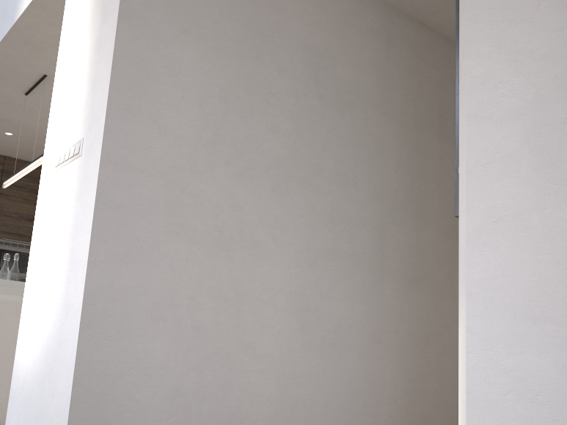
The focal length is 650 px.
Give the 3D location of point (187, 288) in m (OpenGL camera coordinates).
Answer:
(-0.40, -0.32, -2.68)

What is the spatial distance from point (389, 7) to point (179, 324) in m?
2.24

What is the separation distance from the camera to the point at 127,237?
2559 millimetres

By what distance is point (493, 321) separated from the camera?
1.76m

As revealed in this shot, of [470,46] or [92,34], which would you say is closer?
[470,46]

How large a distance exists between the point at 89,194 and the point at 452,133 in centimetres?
232

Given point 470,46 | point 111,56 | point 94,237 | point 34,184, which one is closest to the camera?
point 470,46

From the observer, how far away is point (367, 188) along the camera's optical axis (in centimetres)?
344

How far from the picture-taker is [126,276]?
99.6 inches

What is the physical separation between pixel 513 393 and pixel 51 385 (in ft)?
5.61

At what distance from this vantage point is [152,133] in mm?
2700

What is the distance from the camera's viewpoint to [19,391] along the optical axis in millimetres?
2794

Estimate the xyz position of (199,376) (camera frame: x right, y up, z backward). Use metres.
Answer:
(-0.35, -0.67, -2.65)

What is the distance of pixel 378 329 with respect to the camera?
3.33 m

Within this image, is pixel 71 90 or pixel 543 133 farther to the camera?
pixel 71 90

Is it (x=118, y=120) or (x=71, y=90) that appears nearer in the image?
(x=118, y=120)

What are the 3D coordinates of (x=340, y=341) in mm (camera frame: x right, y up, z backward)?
(280, -631, -3155)

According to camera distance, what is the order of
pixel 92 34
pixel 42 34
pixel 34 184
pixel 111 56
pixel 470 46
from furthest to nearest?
pixel 34 184
pixel 42 34
pixel 92 34
pixel 111 56
pixel 470 46

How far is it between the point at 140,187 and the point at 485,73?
1397mm

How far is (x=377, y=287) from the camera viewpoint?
337 cm

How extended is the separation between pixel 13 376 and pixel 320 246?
1.52m

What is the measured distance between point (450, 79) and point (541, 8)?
2094 mm

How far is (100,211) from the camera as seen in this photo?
2508 millimetres
